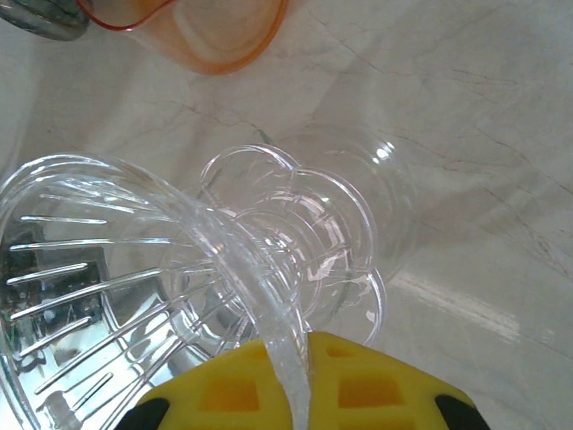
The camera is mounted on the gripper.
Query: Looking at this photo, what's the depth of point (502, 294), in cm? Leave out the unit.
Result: 21.8
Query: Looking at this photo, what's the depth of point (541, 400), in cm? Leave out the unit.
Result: 22.3
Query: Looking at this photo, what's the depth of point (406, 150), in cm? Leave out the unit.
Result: 22.2
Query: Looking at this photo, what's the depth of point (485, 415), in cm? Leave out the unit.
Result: 23.9
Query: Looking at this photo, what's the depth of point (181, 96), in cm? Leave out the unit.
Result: 27.9
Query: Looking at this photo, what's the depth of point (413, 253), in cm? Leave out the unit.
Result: 23.4
